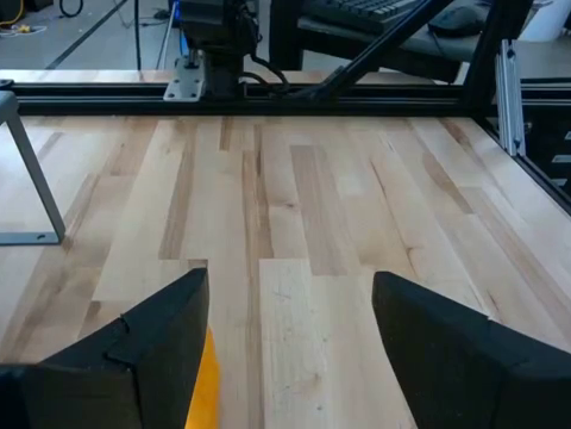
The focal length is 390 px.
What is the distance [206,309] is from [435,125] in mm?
526

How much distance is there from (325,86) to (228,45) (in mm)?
141

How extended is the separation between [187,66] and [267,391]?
1.733 ft

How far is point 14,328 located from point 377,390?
256 millimetres

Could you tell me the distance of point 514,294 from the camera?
32.2 centimetres

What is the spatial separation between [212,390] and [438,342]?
173 millimetres

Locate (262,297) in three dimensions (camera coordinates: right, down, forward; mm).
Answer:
(-19, 65, 300)

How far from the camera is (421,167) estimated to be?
1.520 feet

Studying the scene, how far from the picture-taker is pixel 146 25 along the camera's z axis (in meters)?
3.663

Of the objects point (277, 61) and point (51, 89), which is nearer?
point (51, 89)

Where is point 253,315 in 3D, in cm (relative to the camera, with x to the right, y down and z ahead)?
(-2.4, 7.5, 28.8)

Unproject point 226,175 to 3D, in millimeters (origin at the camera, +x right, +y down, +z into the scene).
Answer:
(-66, -43, 426)

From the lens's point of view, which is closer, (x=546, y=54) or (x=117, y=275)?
(x=117, y=275)

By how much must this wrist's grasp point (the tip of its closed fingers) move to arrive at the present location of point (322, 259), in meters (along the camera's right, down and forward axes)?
(0.030, 0.019, 0.228)

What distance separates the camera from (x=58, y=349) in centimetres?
25.2

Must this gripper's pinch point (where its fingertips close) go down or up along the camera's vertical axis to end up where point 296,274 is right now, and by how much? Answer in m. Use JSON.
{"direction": "down", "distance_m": 0.030}

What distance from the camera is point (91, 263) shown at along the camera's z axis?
12.34 inches

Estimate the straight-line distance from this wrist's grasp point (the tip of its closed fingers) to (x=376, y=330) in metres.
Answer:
0.198

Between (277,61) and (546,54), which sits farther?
(546,54)

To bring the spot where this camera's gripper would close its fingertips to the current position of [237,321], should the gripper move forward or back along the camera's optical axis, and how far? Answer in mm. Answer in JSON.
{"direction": "forward", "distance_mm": 172}

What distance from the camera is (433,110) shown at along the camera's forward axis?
573mm

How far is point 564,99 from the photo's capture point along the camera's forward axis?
0.599m

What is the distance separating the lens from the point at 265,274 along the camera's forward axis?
0.319m

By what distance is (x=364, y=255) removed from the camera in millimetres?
344

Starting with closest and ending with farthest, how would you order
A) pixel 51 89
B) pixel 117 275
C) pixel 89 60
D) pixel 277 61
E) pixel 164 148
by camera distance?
pixel 117 275, pixel 164 148, pixel 51 89, pixel 277 61, pixel 89 60

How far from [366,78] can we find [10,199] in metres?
0.545

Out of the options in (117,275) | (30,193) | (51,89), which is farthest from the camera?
(51,89)
